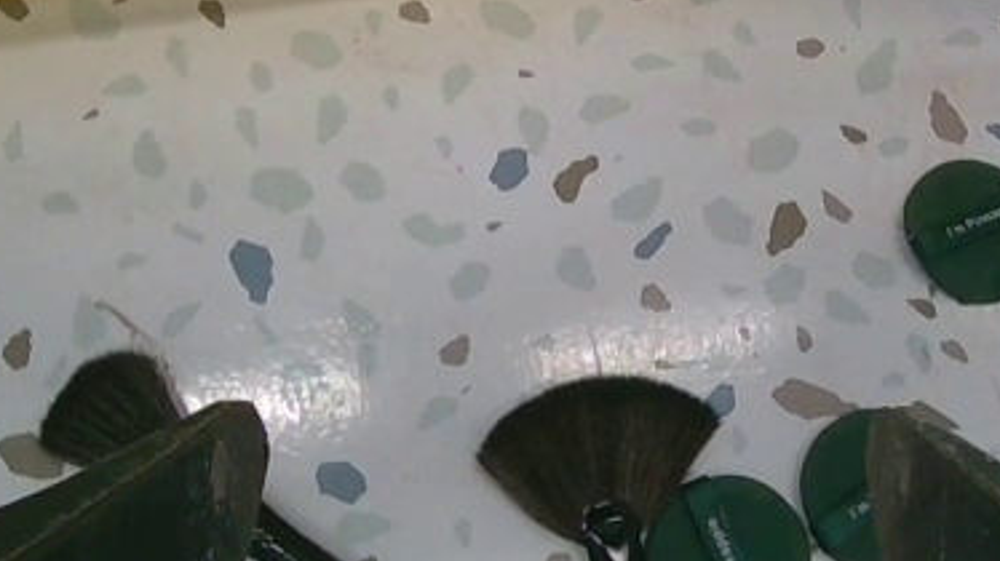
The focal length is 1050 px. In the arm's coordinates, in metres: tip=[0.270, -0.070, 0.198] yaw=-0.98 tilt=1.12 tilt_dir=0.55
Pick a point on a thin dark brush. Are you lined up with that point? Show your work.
Thin dark brush: pixel (589, 442)
Spot straight below the gripper: (536, 496)
Error right in the image ≈ 0.016 m
Error up in the image ≈ 0.016 m
Image right, in the arm's axes = (cos(yaw), sin(yaw)) = (cos(-0.98), sin(-0.98)) = (0.557, -0.830)
Image up, in the arm's axes = (-sin(yaw), cos(yaw)) = (0.830, 0.557)
Move = error right × image right + error up × image up = 0.016 × (0.557, -0.830) + 0.016 × (0.830, 0.557) = (0.022, -0.004) m
Goal = tip + move = (0.270, -0.070) + (0.022, -0.004) = (0.292, -0.074) m
Distance to move = √(0.022² + (-0.004)²) = 0.022 m
Lined up (within 0.02 m)? 0.022 ≥ 0.02, so no
